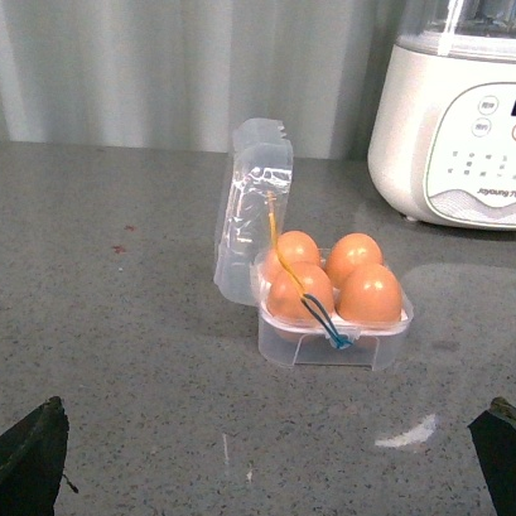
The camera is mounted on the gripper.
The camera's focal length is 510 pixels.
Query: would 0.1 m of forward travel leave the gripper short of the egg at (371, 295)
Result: yes
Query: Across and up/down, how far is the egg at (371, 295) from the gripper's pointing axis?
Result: right: 3.3 in, down: 3.1 in
